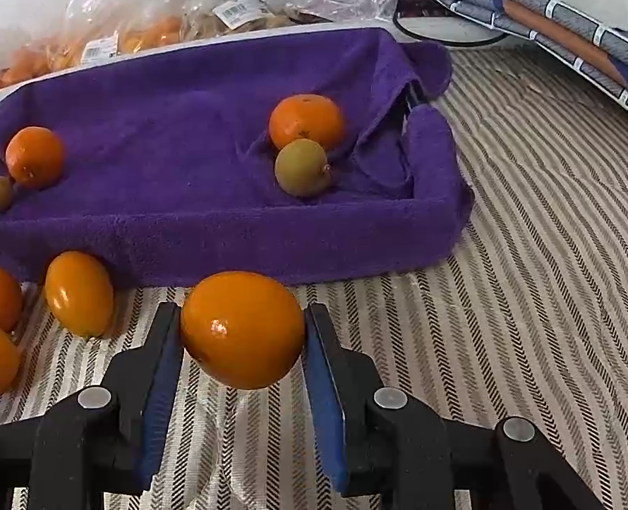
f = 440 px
| distance between the surface at (173, 360) and the towel @ (178, 120) (inches) | 9.3 |
| distant one of the surface at (424, 314), the towel @ (178, 120) | towel @ (178, 120) |
| the surface at (257, 297) camera depth (inches) | 4.2 |
| the surface at (173, 360) distance from viewpoint (inches) | 3.8 |
| depth margin the surface at (535, 263) over the surface at (282, 449) (inches) | 1.7 |
